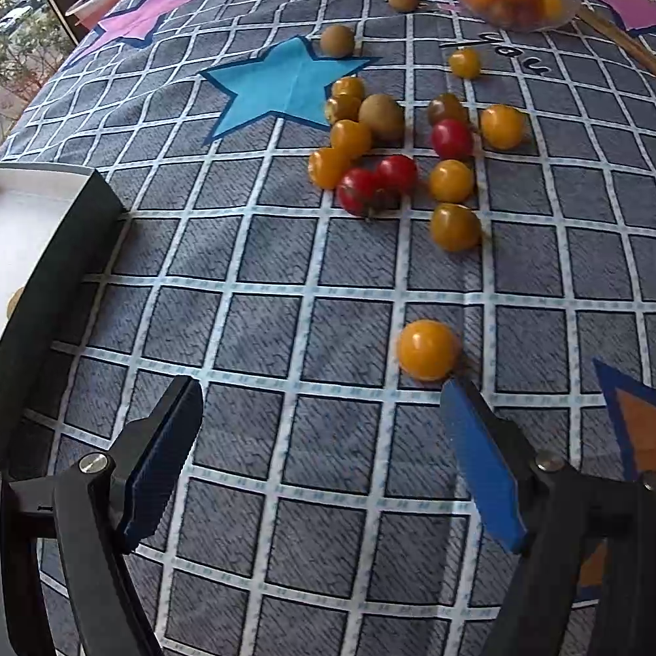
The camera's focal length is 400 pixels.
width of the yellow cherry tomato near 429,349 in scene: 2.3 cm
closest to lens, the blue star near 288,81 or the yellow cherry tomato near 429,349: the yellow cherry tomato
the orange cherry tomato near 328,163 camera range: 19.2 cm
